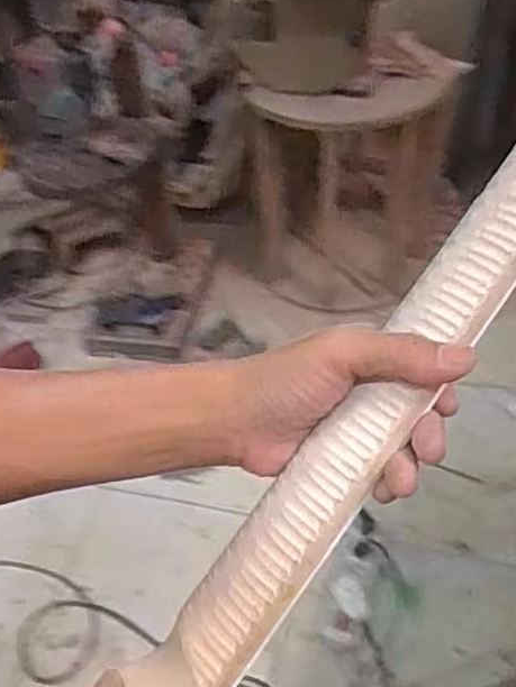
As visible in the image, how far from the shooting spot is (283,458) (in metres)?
0.366

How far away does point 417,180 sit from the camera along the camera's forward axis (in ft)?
4.917

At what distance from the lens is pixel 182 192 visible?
1.687 meters

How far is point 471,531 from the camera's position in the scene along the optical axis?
1.204 m

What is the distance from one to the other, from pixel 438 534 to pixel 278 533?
92.8cm

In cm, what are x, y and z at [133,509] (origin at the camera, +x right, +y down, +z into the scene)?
(-23.5, 30.9, 130.0)

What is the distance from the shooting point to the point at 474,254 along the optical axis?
33.6 cm

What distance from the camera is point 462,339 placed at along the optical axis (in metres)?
0.330

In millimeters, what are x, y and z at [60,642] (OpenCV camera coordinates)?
(-327, 491, 1146)

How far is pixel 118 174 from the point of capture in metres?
1.297

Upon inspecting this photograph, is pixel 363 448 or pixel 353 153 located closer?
pixel 363 448

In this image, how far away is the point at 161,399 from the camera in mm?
351

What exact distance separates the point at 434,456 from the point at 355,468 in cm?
3.8

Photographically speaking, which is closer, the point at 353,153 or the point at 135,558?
the point at 135,558

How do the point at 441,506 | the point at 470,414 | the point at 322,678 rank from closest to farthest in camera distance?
1. the point at 322,678
2. the point at 441,506
3. the point at 470,414

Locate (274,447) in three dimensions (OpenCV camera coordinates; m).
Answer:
(0.008, 0.053, 0.359)

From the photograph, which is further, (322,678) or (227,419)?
(322,678)

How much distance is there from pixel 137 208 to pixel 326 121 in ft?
1.880

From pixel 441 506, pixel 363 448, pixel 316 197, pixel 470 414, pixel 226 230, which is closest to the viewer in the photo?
pixel 363 448

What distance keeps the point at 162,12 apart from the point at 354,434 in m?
1.612

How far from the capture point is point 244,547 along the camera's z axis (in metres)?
0.355

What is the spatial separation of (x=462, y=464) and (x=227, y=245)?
2.730 ft

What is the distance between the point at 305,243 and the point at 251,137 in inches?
12.44
